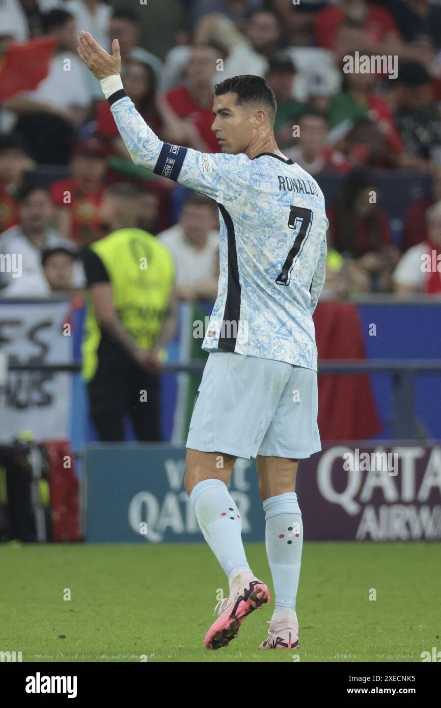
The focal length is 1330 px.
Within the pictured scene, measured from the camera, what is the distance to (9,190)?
1211 centimetres

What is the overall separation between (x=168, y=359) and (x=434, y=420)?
7.31 ft

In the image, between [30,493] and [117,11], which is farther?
[117,11]

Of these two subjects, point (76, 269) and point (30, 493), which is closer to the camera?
point (30, 493)

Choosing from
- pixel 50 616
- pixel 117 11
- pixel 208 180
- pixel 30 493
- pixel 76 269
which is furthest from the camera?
pixel 117 11

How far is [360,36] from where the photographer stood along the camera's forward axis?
1481cm

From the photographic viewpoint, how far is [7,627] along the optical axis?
19.5 ft

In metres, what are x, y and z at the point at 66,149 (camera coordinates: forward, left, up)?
(13.23, 1.54, 2.04)

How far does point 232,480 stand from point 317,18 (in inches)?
310

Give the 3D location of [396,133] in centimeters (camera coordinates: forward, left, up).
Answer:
(1423, -189, 236)

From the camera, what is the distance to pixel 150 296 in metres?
10.0

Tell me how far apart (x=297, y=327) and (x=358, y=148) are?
8.65 meters

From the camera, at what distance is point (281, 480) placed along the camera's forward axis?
5.46 m

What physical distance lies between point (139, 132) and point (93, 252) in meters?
4.65

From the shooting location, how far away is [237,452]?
523cm

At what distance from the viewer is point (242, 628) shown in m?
6.18

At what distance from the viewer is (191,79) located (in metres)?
13.7

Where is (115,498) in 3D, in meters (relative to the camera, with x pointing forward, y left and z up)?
(9.57, 0.76, -1.05)

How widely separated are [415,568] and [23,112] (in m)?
6.85

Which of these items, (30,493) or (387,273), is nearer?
(30,493)

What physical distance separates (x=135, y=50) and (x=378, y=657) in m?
9.76

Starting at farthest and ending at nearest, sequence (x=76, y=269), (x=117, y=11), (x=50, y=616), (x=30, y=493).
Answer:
(x=117, y=11), (x=76, y=269), (x=30, y=493), (x=50, y=616)

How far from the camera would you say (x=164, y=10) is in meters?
14.7
